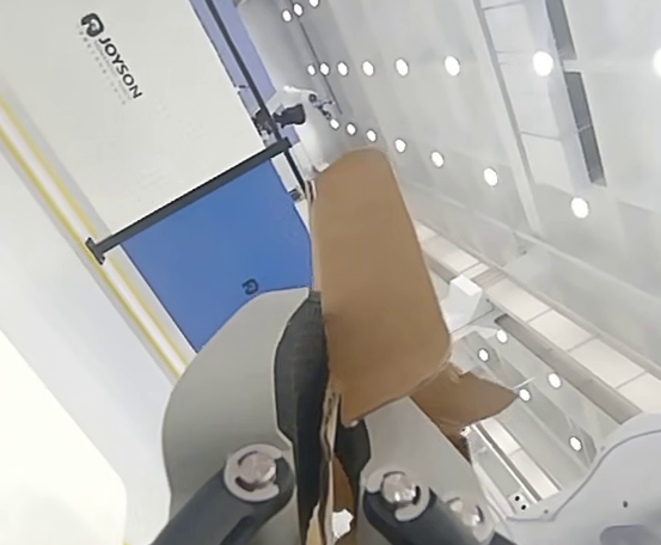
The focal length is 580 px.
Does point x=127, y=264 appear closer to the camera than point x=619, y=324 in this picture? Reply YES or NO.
YES
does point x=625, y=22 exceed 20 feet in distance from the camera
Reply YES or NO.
NO
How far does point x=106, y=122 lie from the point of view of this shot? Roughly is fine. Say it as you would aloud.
nine feet
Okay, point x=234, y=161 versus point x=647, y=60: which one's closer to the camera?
point x=234, y=161
